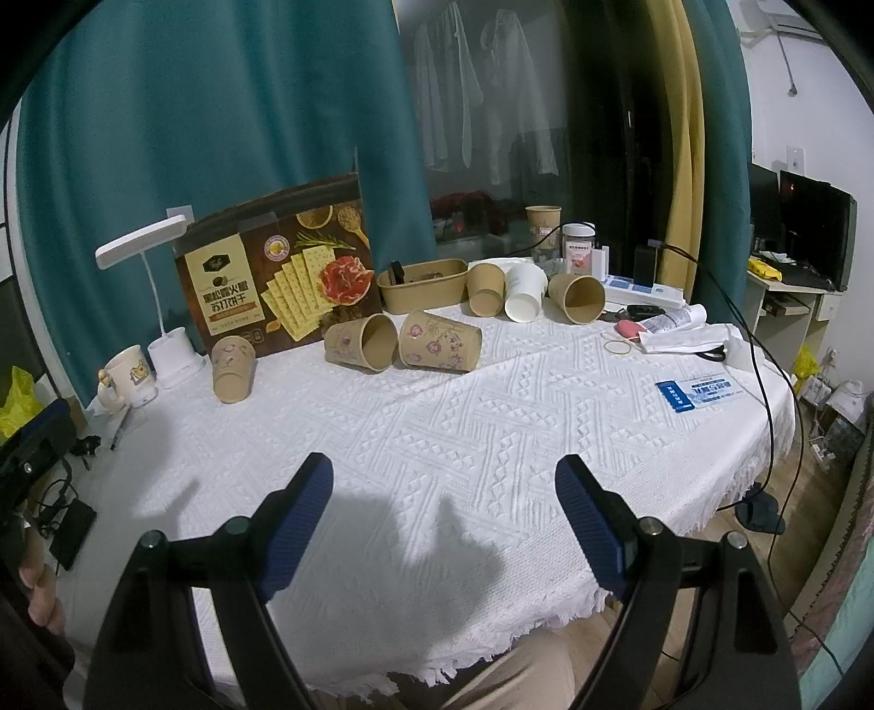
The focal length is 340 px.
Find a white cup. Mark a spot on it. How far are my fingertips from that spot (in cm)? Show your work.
Where the fingertips would meet: at (444, 458), depth ≈ 12.9 cm
White cup: at (526, 279), depth ≈ 49.1 cm
Forward = object depth − fingertip depth = 49.1 − 12.9 = 36.2 cm
Right of the fingertips ≈ 12.9 cm
Down from the fingertips ≈ -16.8 cm
Distance = √(forward² + right² + down²) = √(36.2² + 12.9² + (-16.8)²) = 41.9 cm
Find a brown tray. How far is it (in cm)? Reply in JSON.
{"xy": [438, 291], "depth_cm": 57.6}
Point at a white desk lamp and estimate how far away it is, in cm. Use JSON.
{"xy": [174, 358], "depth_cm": 49.2}
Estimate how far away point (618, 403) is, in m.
0.32
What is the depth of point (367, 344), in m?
0.46
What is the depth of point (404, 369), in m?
0.44
